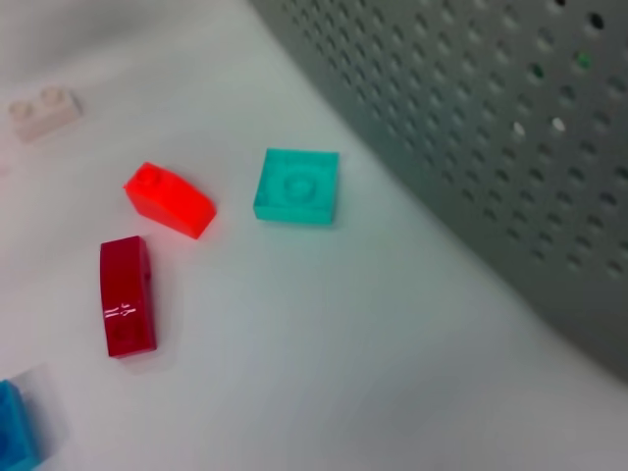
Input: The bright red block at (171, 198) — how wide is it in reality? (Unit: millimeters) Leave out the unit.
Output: 21
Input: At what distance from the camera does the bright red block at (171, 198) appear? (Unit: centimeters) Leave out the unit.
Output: 23.9
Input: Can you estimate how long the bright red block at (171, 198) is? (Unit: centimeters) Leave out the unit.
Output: 3.5
